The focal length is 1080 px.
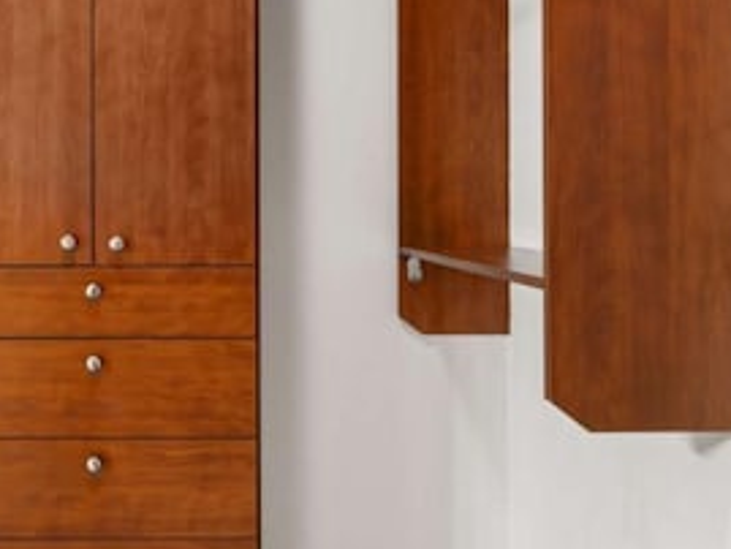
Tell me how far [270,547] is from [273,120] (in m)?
1.03

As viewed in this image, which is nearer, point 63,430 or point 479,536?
point 63,430

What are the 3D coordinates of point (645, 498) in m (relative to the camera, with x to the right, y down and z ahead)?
(0.45, 0.37, 1.92)

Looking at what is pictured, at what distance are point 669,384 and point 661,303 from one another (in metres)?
0.11

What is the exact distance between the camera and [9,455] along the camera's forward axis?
2096 mm

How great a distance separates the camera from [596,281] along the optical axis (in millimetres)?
1516

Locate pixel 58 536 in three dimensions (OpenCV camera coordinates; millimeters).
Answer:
(-615, 528, 2117)

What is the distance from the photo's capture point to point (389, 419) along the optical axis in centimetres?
268

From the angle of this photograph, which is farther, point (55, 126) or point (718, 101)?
point (55, 126)

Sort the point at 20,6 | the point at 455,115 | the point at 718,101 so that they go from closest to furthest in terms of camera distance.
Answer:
the point at 718,101 → the point at 20,6 → the point at 455,115

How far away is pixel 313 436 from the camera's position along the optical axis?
265 centimetres

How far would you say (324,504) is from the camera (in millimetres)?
2664

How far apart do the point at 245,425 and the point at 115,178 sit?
562 millimetres

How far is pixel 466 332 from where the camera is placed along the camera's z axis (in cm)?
263

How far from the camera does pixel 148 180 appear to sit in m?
2.11

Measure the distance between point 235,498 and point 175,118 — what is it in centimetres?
77

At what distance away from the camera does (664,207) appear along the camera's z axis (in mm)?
1540

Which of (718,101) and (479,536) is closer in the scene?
(718,101)

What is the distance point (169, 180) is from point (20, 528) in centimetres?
76

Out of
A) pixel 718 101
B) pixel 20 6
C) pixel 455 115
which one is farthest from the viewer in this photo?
pixel 455 115

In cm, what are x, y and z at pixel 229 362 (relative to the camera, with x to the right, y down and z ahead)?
(-28, 18, 217)

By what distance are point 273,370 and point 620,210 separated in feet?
4.18

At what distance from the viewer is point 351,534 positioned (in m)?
2.68
